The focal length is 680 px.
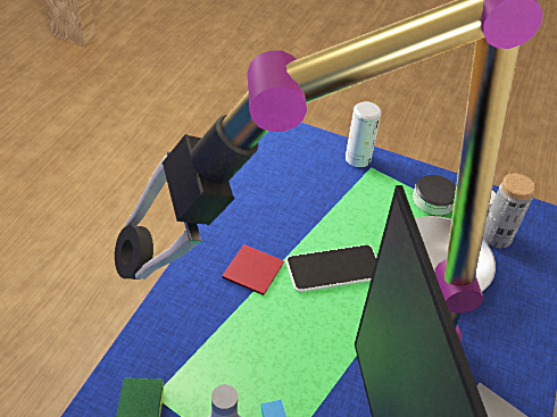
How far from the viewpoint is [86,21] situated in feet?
9.020

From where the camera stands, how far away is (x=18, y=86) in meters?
2.601

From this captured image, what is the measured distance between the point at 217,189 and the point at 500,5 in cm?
34.7

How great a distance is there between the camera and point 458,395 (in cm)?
59.3

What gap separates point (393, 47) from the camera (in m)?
0.653

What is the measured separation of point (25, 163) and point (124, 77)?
1.849 feet

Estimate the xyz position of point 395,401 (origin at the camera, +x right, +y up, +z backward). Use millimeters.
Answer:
(134, -223, -784)

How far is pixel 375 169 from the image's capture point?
1385 millimetres

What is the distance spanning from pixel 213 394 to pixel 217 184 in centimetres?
23.6

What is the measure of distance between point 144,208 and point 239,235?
37.8 centimetres

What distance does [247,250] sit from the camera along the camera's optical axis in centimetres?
121.0

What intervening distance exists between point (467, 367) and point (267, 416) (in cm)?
46.9

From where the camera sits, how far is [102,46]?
2820 millimetres

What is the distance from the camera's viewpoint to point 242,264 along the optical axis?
1.188m

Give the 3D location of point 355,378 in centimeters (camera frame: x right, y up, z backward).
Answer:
(11.9, -26.4, -105.5)

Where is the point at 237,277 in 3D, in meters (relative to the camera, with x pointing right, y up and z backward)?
(-0.070, -0.118, -1.167)

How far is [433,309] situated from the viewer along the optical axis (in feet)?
2.105
